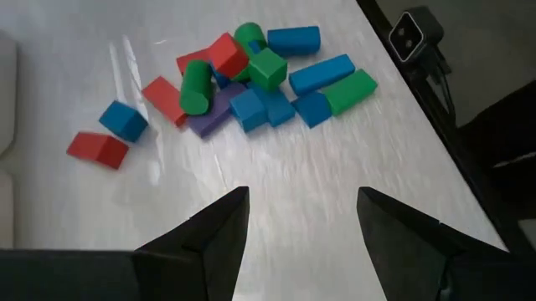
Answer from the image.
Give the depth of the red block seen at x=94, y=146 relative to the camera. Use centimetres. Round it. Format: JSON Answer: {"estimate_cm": 28}
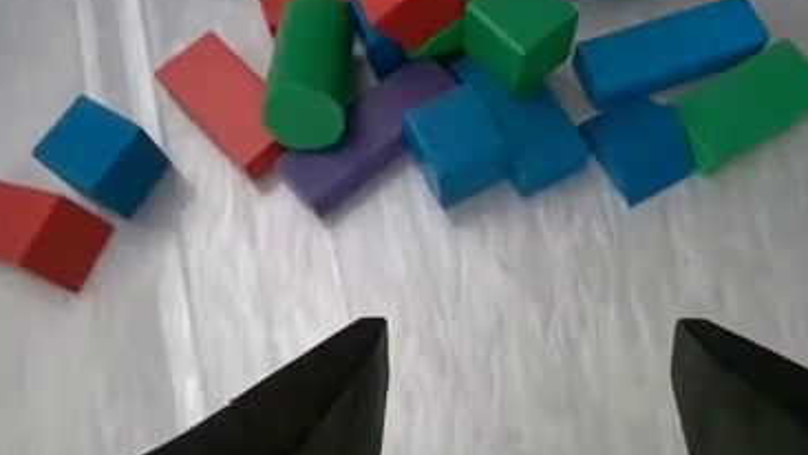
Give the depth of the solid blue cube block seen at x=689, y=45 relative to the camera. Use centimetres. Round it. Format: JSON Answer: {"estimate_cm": 29}
